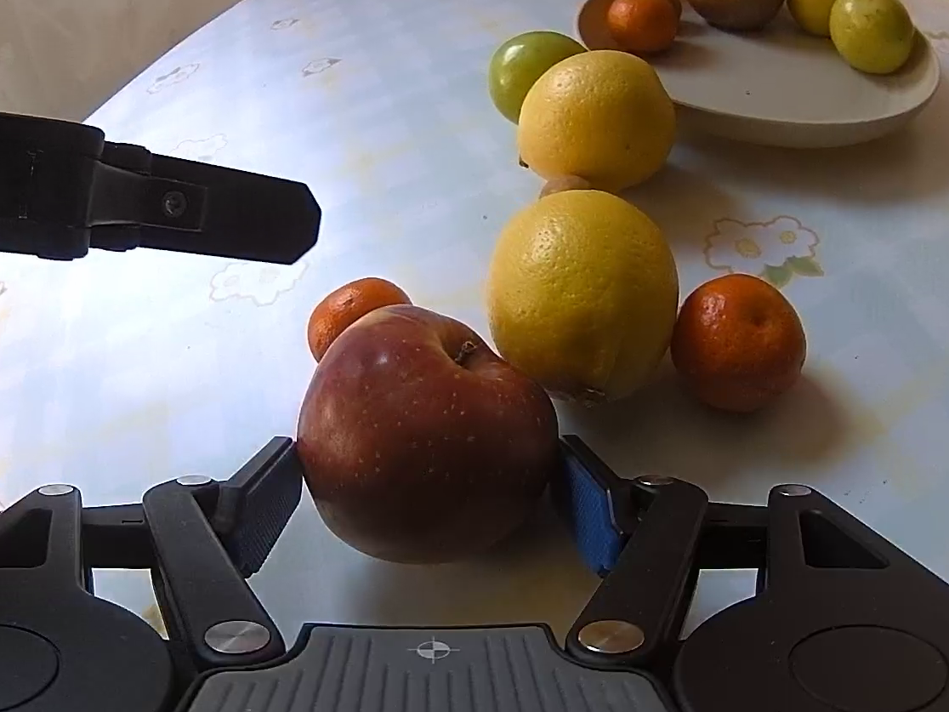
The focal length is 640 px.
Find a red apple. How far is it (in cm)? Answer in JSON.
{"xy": [426, 431], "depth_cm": 11.6}
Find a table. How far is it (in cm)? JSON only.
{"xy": [923, 304], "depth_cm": 17.3}
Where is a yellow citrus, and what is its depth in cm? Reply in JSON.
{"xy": [583, 295], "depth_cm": 15.3}
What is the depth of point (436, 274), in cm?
23.8
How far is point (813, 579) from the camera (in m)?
0.06
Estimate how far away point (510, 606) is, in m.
0.15
